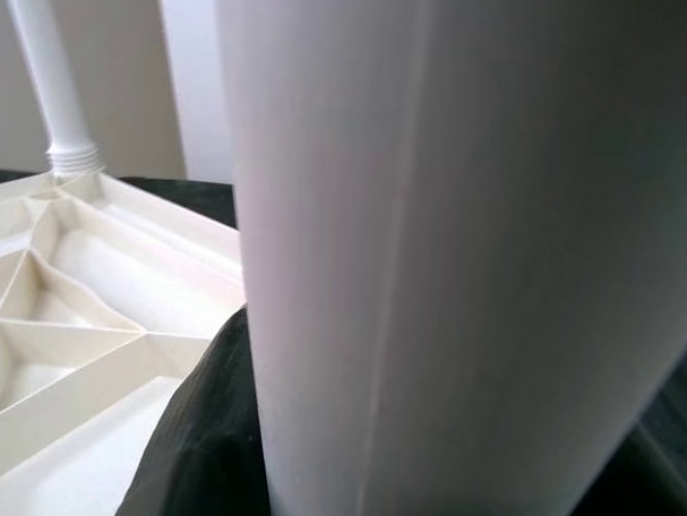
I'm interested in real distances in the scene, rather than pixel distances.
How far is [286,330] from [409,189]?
0.081 feet

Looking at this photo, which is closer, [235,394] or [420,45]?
[420,45]

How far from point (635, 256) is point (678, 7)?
22 millimetres

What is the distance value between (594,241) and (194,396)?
0.173 ft

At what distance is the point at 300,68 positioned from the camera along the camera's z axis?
4.4cm

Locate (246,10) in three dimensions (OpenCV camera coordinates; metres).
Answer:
(-0.010, -0.025, 0.045)

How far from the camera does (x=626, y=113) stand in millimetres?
40

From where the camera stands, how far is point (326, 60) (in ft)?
0.14

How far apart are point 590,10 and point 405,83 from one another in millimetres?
15

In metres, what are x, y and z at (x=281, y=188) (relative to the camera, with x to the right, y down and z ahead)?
(-0.007, -0.008, 0.050)

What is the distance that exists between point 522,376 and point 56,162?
479mm

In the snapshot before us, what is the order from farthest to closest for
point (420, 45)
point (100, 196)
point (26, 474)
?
point (100, 196)
point (26, 474)
point (420, 45)

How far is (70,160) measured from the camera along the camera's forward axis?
42.3 centimetres

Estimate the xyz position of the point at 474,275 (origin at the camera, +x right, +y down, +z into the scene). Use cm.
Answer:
(1.3, 0.2, 4.6)

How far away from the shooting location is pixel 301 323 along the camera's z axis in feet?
0.18

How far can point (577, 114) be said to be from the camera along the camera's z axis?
0.04 meters

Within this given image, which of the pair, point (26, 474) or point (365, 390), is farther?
point (26, 474)

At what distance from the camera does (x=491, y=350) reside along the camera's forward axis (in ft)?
0.16

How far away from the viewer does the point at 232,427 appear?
60 millimetres

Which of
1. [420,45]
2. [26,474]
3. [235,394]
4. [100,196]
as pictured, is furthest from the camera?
[100,196]

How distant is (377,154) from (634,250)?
0.03m

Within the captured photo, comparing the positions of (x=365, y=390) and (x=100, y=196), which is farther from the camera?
(x=100, y=196)

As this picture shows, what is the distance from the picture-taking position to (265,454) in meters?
0.06
